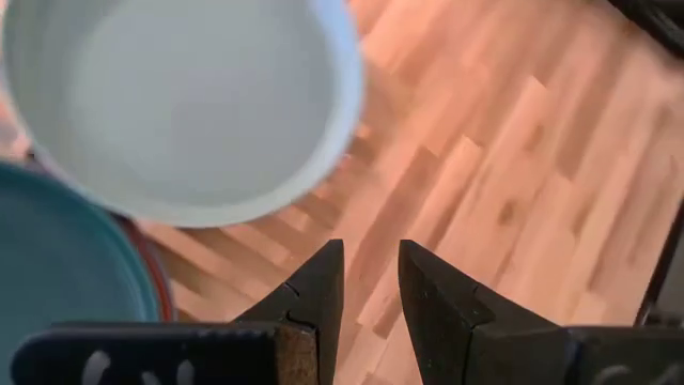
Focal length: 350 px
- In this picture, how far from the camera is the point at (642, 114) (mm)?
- 545mm
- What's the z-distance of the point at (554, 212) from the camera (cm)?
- 48.6cm
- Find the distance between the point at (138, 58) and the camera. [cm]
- 20.6cm
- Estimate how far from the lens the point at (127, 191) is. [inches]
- 7.4in
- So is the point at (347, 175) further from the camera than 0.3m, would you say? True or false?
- true
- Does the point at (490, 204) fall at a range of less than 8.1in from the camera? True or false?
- false
